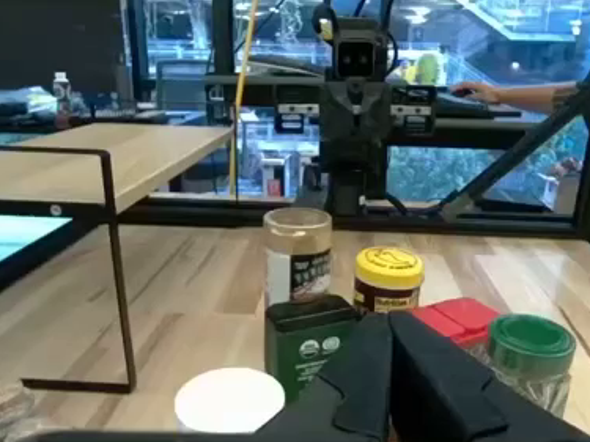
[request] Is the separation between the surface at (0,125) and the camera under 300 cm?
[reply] yep
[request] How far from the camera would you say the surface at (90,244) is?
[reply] 69 cm
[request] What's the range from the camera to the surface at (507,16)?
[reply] 274 cm
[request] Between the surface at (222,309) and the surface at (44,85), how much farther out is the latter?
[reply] 242 cm
